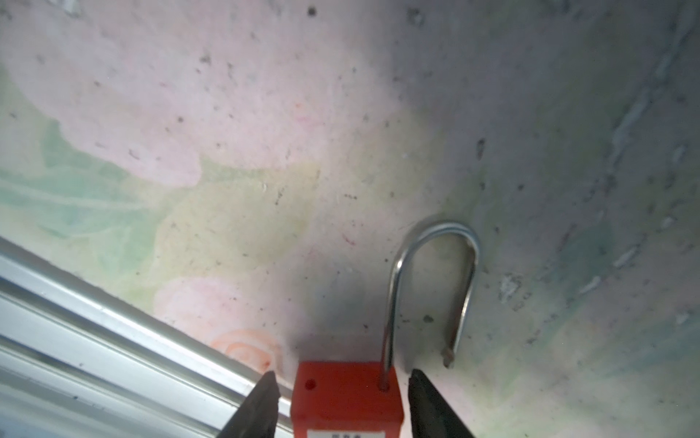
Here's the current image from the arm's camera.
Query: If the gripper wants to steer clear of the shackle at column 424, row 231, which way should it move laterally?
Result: Left
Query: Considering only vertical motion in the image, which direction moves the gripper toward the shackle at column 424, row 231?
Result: Up
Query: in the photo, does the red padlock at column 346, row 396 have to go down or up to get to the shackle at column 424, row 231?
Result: Up
